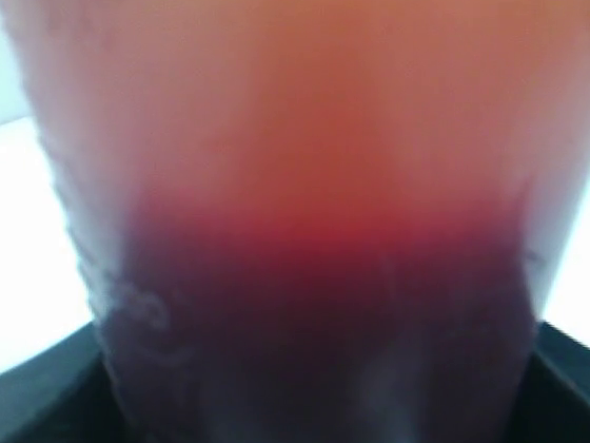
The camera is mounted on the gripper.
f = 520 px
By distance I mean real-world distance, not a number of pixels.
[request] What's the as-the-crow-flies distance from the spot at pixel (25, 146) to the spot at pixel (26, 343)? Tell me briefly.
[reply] About 13.7 centimeters, straight-line.
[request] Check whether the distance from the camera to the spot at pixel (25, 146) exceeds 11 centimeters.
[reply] Yes
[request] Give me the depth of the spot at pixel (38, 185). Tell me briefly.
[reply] Depth: 24.9 centimeters.
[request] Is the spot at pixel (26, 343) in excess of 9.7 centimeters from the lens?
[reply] Yes
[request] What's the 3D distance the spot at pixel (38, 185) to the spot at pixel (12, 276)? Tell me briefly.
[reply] Somewhere around 6.1 centimeters.
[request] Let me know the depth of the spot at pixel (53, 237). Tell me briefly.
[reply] Estimated at 22.0 centimeters.
